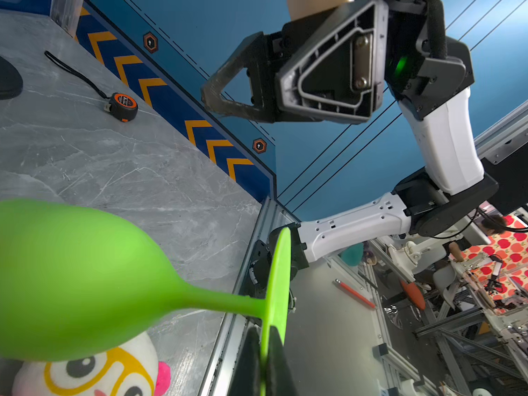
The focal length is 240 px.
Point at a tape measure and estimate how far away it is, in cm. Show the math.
Position in the image: (123, 107)
Opposite edges: (116, 117), (129, 95)
Apparent span = √((129 - 116)² + (117 - 95)²) = 26 px
Actual span ≈ 5.9 cm
Distance from the camera = focal length × actual span / apparent span = 240 × 5.9 / 26 = 54.5 cm
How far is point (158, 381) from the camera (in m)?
0.28
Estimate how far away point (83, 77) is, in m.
0.54
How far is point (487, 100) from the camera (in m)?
0.55
